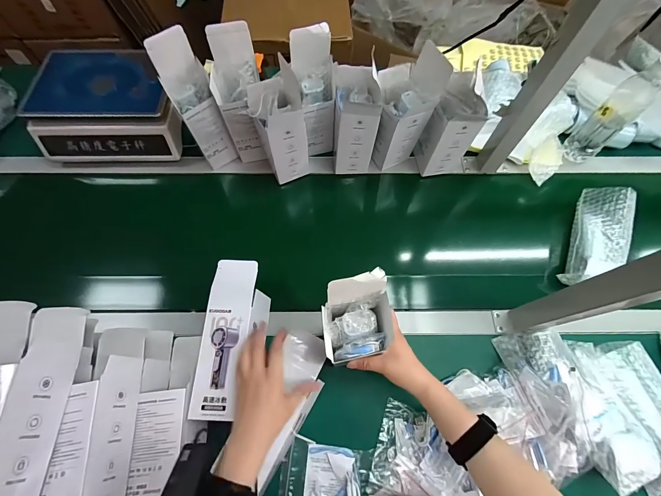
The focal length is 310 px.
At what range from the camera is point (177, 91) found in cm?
54.4

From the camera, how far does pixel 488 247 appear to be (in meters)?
1.018

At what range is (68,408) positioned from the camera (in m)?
0.384

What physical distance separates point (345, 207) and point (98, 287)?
6.705 ft

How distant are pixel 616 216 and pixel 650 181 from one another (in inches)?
19.70

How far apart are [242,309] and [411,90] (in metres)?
0.471

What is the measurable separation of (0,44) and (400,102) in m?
1.658

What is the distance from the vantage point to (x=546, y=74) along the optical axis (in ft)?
1.562

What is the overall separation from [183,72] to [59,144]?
0.327 meters

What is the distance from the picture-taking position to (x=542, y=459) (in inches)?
17.83

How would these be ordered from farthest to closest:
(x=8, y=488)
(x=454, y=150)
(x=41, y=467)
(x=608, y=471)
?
1. (x=454, y=150)
2. (x=608, y=471)
3. (x=41, y=467)
4. (x=8, y=488)

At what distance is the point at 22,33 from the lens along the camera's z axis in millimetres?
1191

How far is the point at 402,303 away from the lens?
3.805 feet

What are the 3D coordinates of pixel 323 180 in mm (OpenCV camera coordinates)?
(-15, -156, 725)

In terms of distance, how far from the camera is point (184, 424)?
439 millimetres

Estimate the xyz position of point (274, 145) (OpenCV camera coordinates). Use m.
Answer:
(-0.103, -0.186, 0.568)

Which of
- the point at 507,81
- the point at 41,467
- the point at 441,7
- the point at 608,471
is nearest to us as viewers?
the point at 41,467

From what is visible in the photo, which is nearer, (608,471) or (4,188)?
(608,471)

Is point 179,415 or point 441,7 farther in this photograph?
point 441,7

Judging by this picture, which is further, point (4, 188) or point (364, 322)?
point (4, 188)

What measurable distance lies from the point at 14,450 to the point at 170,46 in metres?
0.569

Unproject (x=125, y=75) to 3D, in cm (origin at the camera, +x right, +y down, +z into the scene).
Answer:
(-41.4, -34.8, 63.0)

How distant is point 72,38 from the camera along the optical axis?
120.0 cm
